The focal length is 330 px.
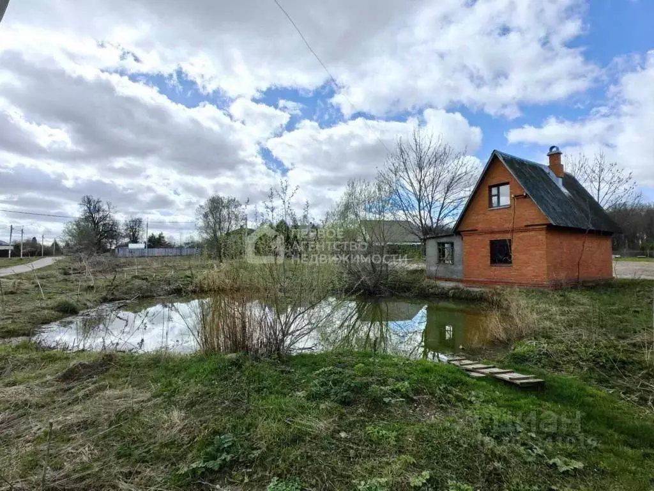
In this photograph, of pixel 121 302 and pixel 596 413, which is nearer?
pixel 596 413

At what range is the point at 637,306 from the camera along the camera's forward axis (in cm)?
1004

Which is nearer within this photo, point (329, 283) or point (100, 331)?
point (329, 283)

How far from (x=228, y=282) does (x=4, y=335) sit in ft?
24.1

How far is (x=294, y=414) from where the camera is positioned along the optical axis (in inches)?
134

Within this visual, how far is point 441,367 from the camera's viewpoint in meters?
5.21

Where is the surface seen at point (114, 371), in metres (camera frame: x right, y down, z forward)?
(-3.06, 1.81, 4.77)

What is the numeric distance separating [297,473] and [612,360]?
573cm

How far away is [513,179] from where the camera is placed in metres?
15.5

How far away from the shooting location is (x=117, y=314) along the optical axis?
34.5ft

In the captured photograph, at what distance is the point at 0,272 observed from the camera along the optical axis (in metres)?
19.0

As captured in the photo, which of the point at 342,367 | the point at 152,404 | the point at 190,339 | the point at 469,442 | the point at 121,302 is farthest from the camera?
the point at 121,302

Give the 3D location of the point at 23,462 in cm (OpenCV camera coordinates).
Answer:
(-234, 167, 255)

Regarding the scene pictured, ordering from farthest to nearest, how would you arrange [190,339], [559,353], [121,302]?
[121,302]
[190,339]
[559,353]

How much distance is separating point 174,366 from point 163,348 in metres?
1.80

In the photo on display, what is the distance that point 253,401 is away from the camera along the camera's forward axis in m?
3.75

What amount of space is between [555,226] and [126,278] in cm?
2096

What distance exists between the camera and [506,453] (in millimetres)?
2725

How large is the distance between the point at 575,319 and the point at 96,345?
11464 mm

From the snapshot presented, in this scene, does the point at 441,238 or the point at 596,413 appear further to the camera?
the point at 441,238

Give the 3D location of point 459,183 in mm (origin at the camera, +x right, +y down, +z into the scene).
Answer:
(9696, -4556, 24219)

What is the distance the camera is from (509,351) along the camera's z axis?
6.81m

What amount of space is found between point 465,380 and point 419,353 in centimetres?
293
